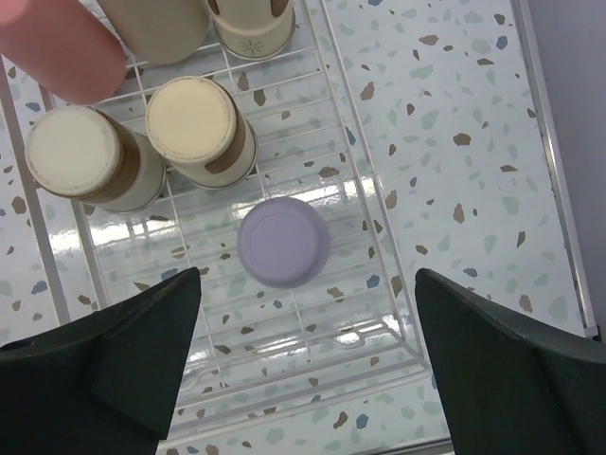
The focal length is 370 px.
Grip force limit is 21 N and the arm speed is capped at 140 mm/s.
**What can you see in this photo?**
A white wire rack holding a purple round object and several beige, brownish and pink cup-like items, on a speckled surface, with two dark gripper fingers in front.

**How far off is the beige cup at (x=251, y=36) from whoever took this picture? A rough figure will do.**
31 cm.

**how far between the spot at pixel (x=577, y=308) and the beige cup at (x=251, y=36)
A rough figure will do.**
43 cm.

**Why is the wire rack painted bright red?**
The wire rack isn't red; it's white.

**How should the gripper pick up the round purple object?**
Center the open fingers around its sides and close gently, keeping the tips clear of the rack's wires.

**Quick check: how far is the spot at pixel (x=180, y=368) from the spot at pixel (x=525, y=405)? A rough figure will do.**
10 cm.

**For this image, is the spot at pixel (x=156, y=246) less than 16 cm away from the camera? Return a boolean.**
False

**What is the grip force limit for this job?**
21 N

